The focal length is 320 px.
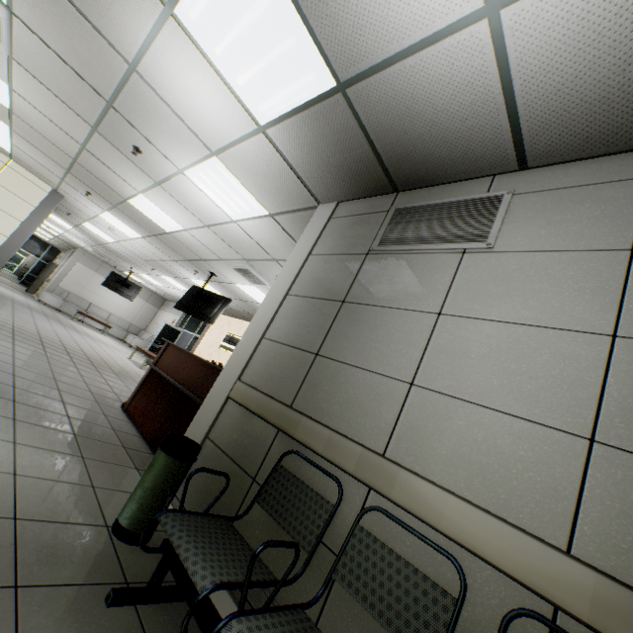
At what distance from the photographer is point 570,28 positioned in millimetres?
1487

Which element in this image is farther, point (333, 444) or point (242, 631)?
point (333, 444)

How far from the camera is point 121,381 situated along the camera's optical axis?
6832 mm

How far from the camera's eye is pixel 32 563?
151 cm

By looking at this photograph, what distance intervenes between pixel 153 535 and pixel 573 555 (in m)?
2.40

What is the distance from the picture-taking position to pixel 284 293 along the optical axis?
3104 mm

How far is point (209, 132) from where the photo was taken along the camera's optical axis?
3379 mm

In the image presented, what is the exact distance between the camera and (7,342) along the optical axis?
16.9 ft

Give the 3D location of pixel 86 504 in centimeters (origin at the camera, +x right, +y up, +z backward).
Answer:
(-156, -128, -215)

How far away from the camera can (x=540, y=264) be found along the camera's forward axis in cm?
179

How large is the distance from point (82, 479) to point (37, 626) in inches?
53.5

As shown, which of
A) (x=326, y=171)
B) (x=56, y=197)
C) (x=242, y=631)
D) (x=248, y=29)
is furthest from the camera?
(x=56, y=197)

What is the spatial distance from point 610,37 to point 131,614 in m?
3.52

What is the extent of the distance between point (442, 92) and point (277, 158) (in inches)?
69.0

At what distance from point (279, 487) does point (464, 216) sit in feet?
7.27

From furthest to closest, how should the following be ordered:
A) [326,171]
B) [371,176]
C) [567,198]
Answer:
[326,171], [371,176], [567,198]

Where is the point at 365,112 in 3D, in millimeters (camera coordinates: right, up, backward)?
(363, 1514, -2346)

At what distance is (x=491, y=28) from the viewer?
1626mm

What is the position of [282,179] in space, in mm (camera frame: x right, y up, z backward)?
(-379, 1523, -3520)

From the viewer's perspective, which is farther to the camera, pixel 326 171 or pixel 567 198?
pixel 326 171

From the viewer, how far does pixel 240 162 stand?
11.8ft

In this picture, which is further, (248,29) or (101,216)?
(101,216)

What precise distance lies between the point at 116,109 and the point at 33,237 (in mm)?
23987
